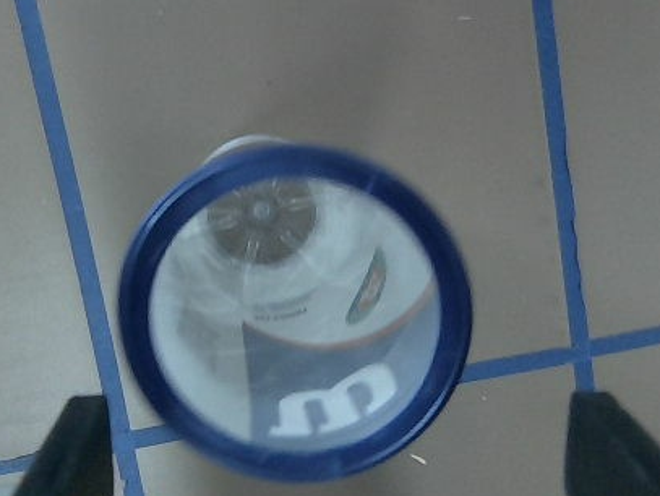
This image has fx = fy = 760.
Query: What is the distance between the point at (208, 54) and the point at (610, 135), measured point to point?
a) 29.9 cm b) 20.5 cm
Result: b
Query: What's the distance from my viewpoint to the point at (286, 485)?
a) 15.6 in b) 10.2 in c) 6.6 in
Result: a
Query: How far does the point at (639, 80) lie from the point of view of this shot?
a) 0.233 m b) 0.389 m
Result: b
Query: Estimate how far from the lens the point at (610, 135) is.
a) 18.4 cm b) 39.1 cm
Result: b
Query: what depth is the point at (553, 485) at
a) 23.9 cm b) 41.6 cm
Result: b
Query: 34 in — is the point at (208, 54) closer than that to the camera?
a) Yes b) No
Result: a
